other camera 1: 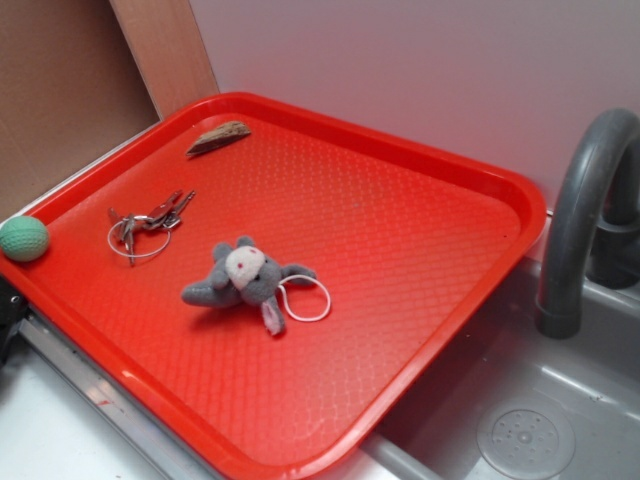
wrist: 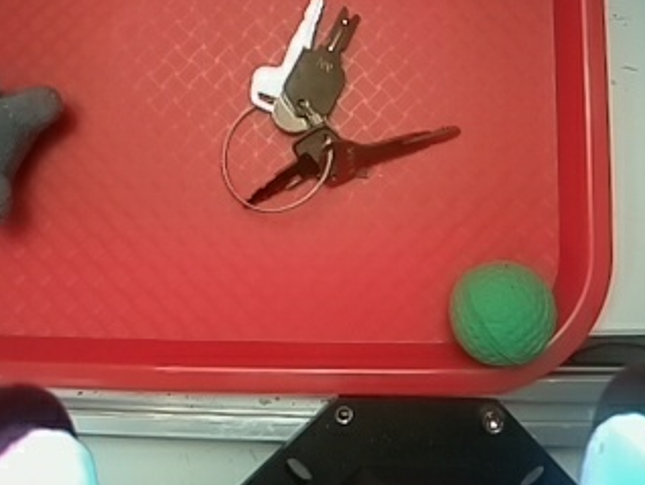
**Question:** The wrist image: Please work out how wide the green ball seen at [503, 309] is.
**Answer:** 0.042 meters.

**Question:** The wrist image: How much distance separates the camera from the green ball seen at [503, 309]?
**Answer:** 0.262 meters.

